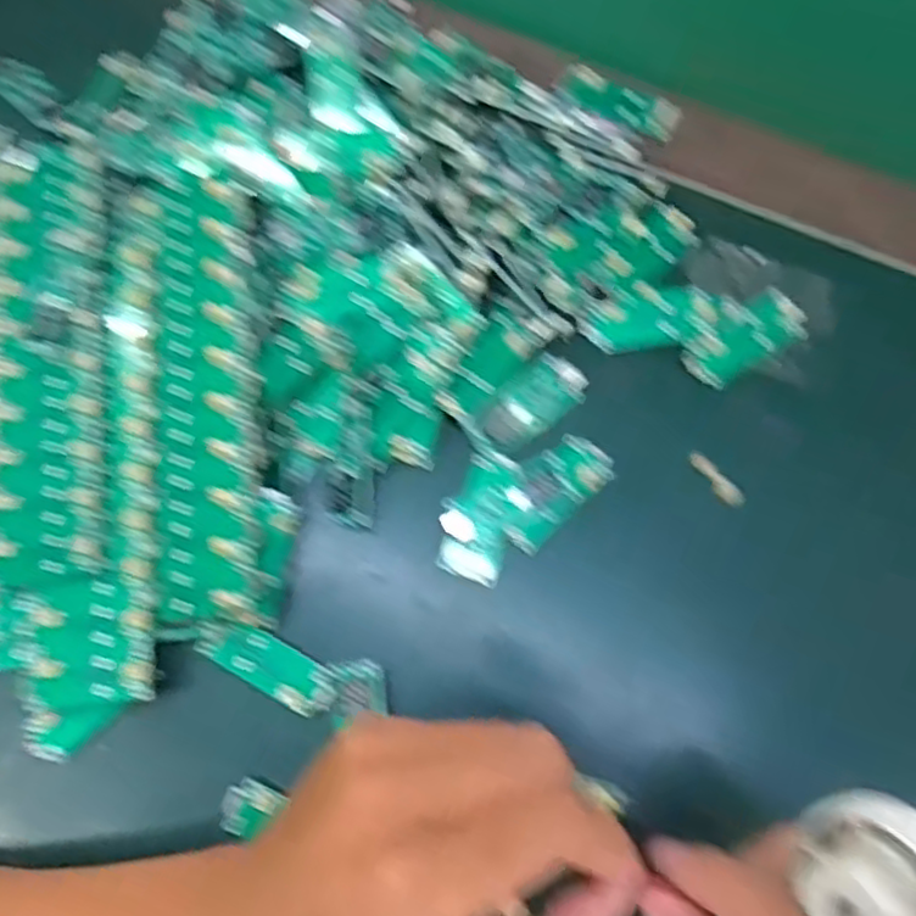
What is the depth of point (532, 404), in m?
0.32
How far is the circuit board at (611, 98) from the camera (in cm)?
37.0
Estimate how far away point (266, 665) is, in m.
0.30
